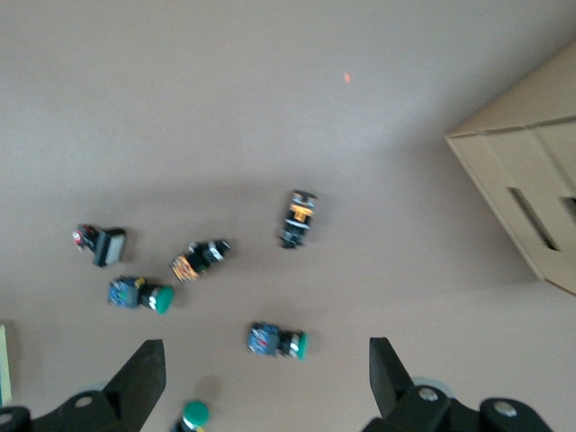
Prompt: Depth of the green-capped button at (276, 342) from the viewer?
(A) 0.219 m
(B) 1.005 m
(C) 2.153 m
(D) 0.469 m
Response: (D) 0.469 m

